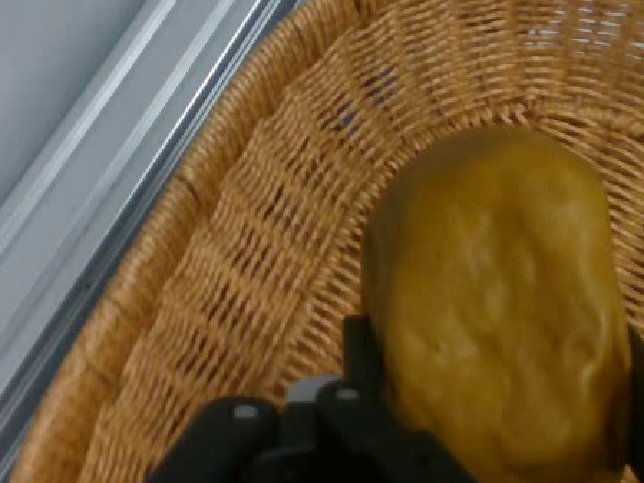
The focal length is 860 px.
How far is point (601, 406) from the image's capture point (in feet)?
0.47

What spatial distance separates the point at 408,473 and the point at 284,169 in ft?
0.79

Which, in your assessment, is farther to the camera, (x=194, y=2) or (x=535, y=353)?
(x=194, y=2)

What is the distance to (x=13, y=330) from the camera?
1.385ft

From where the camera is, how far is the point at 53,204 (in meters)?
0.44

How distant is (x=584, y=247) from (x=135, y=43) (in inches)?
14.50

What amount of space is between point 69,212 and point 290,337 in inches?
6.33

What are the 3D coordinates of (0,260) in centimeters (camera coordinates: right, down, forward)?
(-15.7, 0.9, 43.3)

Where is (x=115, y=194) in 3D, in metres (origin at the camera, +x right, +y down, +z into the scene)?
(-0.103, -0.024, 0.437)

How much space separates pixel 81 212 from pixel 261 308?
0.481ft

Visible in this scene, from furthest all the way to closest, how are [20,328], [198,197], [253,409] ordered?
[20,328] → [198,197] → [253,409]

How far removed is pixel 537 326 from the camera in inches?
5.69

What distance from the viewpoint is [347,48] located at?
342mm

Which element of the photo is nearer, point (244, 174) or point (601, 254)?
point (601, 254)

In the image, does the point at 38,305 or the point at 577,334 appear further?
the point at 38,305

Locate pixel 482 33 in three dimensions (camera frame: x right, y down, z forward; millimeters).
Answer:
(66, -85, 351)

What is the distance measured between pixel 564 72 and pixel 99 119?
236 millimetres

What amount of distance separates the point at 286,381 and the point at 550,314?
7.80 inches

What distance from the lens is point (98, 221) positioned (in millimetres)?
434

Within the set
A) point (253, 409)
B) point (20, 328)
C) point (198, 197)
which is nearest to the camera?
point (253, 409)

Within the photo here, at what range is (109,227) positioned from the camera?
1.413 feet

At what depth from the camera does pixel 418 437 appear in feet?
0.38

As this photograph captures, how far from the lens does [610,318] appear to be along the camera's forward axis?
0.14 m
